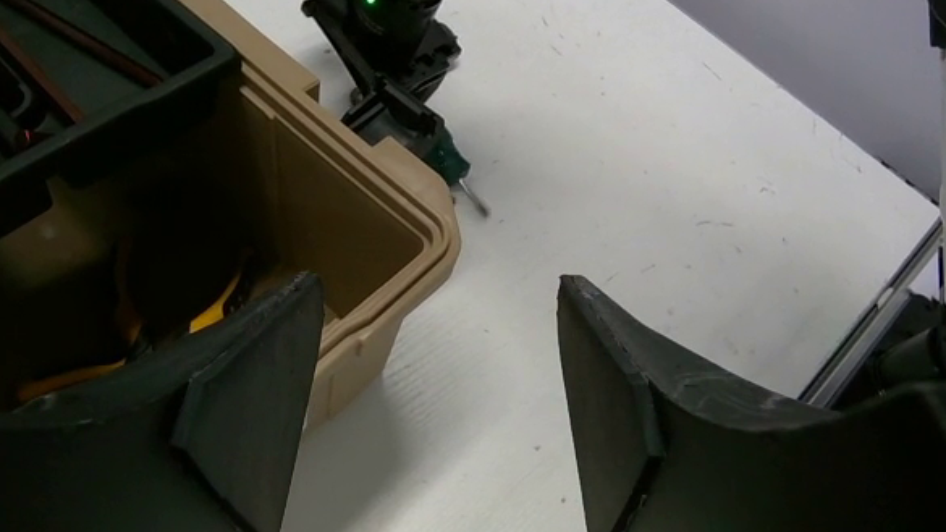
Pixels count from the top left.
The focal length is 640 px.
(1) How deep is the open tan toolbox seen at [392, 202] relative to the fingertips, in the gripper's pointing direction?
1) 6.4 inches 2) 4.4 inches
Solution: 2
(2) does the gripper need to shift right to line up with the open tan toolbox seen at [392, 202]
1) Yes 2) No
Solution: 2
